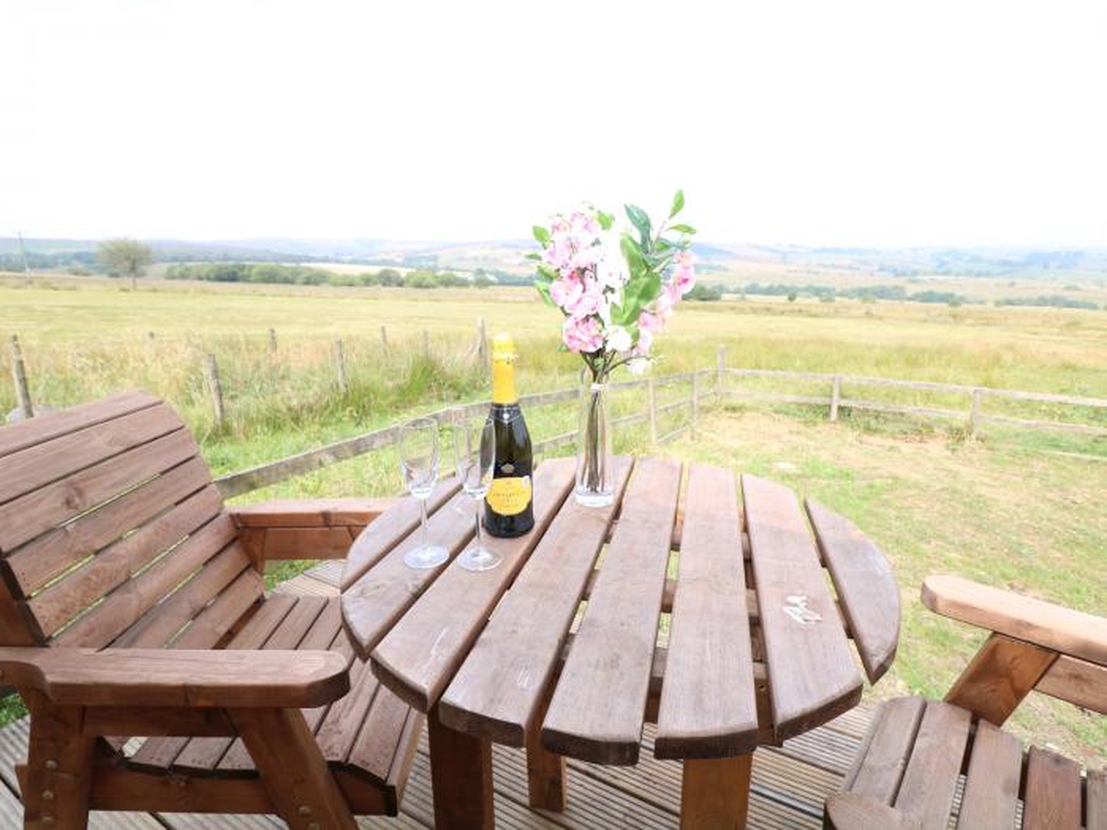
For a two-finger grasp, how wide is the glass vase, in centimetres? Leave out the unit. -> 5.4
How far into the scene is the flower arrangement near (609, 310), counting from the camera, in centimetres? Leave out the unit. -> 101.8
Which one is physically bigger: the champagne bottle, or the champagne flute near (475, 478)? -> champagne bottle
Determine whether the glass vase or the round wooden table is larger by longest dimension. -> round wooden table
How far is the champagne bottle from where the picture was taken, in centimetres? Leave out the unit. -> 102.4
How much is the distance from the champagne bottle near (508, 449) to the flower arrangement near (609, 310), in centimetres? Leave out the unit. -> 25.6
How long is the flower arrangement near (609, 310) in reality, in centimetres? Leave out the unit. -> 45.0
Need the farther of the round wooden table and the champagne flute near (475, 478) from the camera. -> champagne flute
